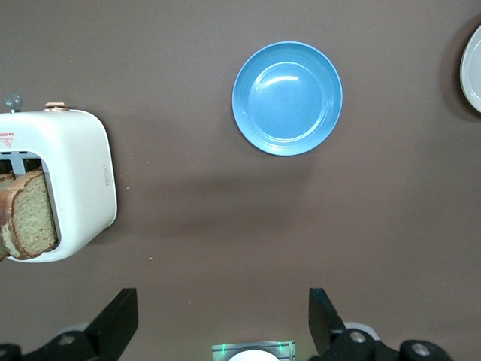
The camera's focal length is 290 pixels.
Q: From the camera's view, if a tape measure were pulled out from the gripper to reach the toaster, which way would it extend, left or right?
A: Left
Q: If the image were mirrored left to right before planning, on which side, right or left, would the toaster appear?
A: Right
